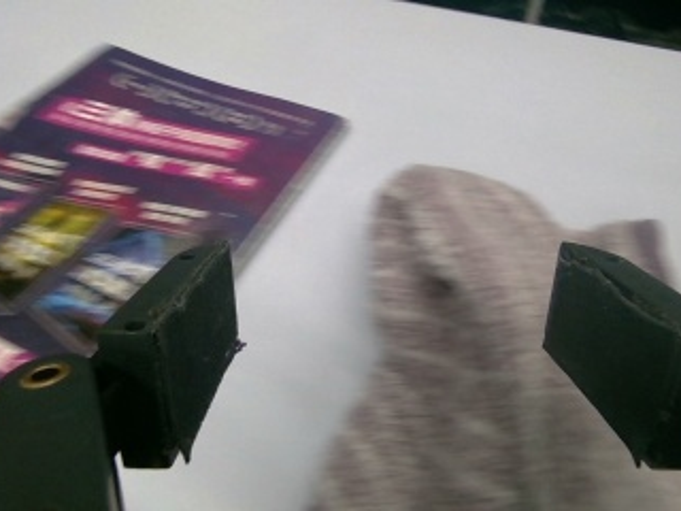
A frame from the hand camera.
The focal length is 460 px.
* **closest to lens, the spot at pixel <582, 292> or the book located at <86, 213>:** The spot at pixel <582, 292>.
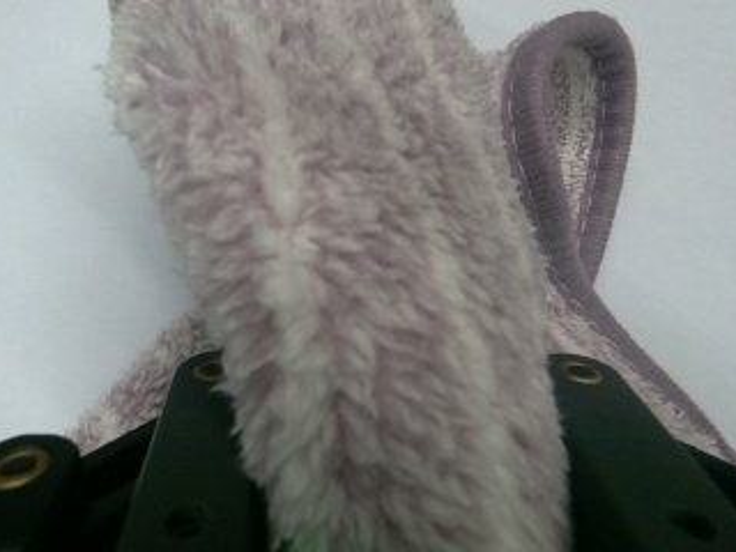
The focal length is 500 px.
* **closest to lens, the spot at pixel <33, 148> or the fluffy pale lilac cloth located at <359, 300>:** The fluffy pale lilac cloth located at <359, 300>.
